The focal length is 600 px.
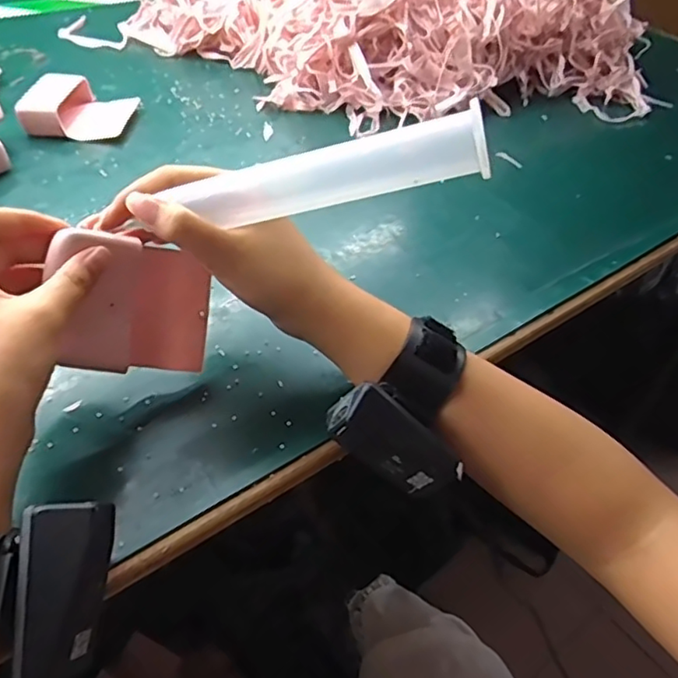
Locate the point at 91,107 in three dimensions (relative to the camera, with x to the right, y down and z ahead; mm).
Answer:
(-222, -207, 560)

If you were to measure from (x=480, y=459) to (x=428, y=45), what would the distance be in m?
0.449

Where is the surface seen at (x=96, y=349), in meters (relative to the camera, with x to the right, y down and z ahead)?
(-0.127, 0.006, 0.320)

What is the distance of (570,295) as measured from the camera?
42.6 cm

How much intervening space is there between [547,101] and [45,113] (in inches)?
19.17

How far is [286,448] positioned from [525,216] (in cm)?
30.0

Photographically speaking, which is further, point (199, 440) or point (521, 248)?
point (521, 248)

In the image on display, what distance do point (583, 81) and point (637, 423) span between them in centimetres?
71.7

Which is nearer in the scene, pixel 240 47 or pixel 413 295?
pixel 413 295

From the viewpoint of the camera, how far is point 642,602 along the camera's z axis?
28.3cm

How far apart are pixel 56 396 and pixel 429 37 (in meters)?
0.481

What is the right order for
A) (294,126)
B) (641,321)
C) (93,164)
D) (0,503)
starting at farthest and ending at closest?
(641,321) > (294,126) > (93,164) > (0,503)

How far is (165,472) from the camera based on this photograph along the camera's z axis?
31.8 cm

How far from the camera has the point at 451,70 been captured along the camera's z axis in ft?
1.972

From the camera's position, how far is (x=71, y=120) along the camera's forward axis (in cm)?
54.6

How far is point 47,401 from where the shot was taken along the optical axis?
0.348 metres

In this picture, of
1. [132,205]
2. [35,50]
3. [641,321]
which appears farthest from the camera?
[641,321]

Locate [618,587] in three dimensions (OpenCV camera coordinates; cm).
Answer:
(14.6, 12.9, 29.9)

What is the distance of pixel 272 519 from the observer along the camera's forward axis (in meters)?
0.684

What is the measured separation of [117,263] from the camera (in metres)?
0.323

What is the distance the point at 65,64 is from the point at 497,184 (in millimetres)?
452

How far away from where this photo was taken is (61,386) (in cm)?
35.7

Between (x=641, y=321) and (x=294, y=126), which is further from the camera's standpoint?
(x=641, y=321)
